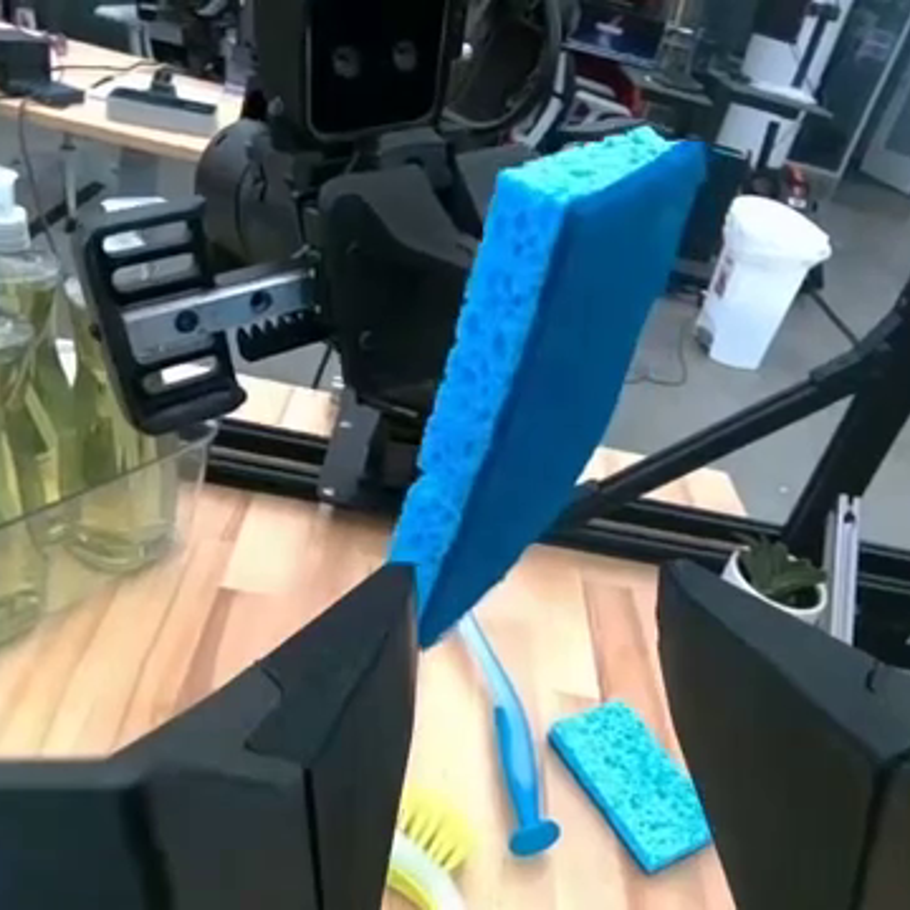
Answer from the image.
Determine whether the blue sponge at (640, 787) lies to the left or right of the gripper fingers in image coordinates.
right
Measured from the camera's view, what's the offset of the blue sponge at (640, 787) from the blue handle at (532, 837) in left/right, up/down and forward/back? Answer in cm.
right by 7.0 cm, up by 1.0 cm, forward by 4.7 cm
